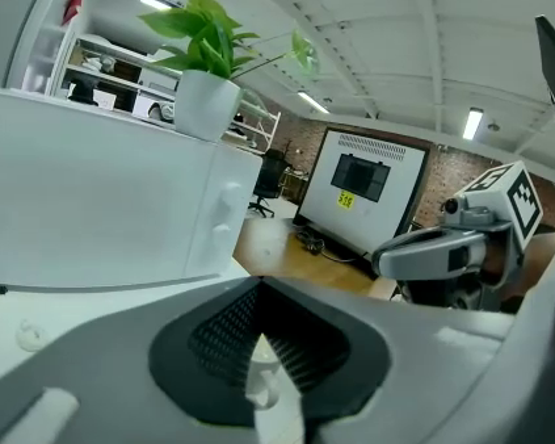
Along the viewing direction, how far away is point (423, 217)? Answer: ~388.0 cm
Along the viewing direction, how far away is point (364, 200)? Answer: ~70.7 cm
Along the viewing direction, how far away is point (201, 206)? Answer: ~28.6 cm
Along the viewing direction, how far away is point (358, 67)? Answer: ~258.2 cm
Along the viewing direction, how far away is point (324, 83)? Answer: ~349.3 cm
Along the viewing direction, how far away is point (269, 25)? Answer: ~199.9 cm
